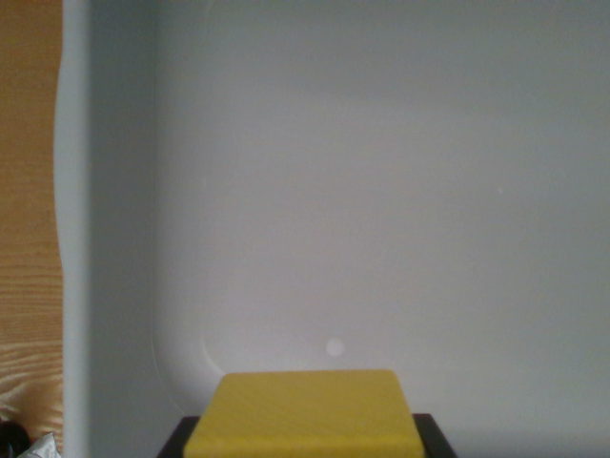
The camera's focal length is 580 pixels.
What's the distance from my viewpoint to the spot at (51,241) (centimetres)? 47.9 centimetres.
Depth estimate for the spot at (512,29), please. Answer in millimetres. 448 millimetres.
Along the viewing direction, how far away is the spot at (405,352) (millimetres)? 468 millimetres.
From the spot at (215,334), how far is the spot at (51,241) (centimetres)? 15.4 centimetres.
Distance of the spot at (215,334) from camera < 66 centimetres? Yes.
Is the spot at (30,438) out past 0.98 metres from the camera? No.
